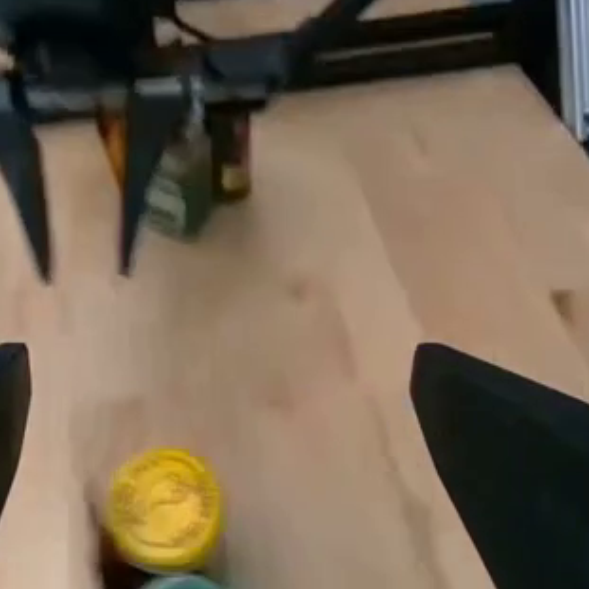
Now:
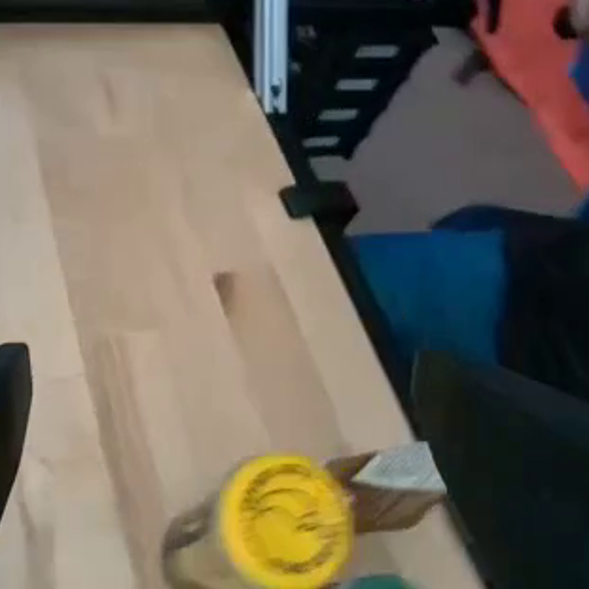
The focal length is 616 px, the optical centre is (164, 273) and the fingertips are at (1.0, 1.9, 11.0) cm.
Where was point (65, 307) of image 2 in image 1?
[411, 320]
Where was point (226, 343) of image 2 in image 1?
[573, 354]
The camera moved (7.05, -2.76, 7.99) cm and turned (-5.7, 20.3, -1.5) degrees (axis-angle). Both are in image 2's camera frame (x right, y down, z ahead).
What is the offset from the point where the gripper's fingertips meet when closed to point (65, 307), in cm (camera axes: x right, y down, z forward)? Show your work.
Same point in image 1: (411, 320)
Lens distortion: small
Without the rotation = (411, 320) rotated by (5.7, -20.3, 1.5) degrees = (180, 260)
Parallax in x = 180 − 65 = 115 px
Pixels from centre = 180 − 164 = 16 px
Depth = (focal length × move right − pixels from centre × move ahead) / parallax = (616 × 7.05 − 16 × 7.99) / 115 = (4342.8 − 127.84) / 115 = 4214.96 / 115 = 36.7 cm
Right of the camera = (x − centre x) × depth / focal length = (65 − 164) × 36.7 / 616 = -5.9 cm
Down from the camera = (y − centre y) × depth / focal length = (307 − 273) × 36.7 / 616 = 2.0 cm
Offset = (right, down, depth) − fingertips = (-5.9, 2.0, 36.7) − (1.0, 1.9, 11.0) = (-6.9, 0.1, 25.7) cm
Would the fingertips close on that exact spot? no
